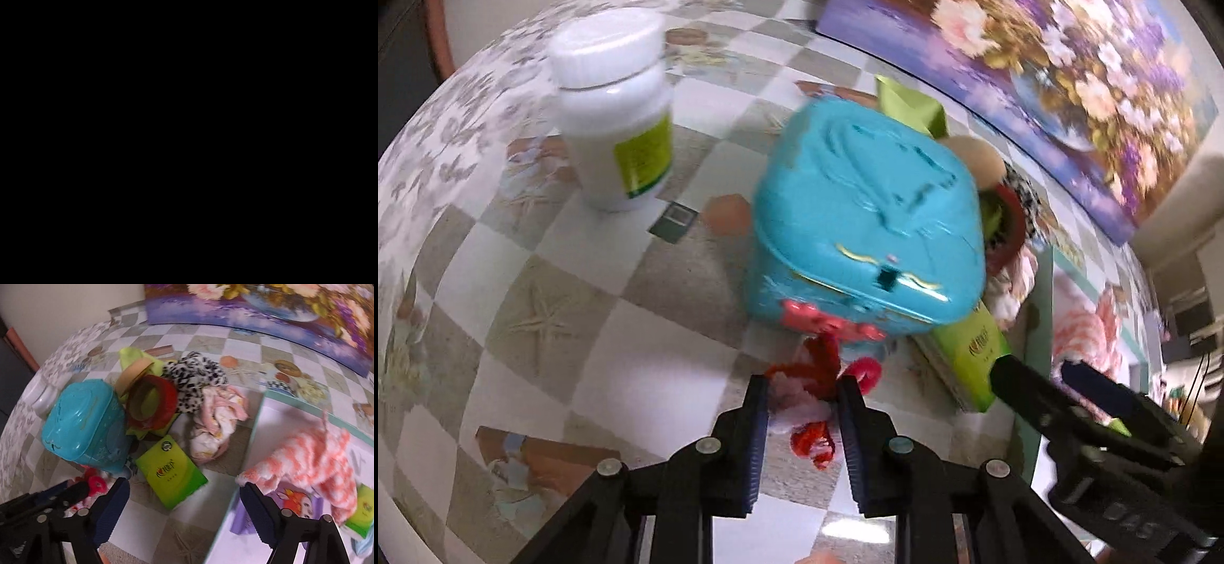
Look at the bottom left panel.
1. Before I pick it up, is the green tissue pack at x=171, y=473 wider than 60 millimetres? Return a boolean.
false
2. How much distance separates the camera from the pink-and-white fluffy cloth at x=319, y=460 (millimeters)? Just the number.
99
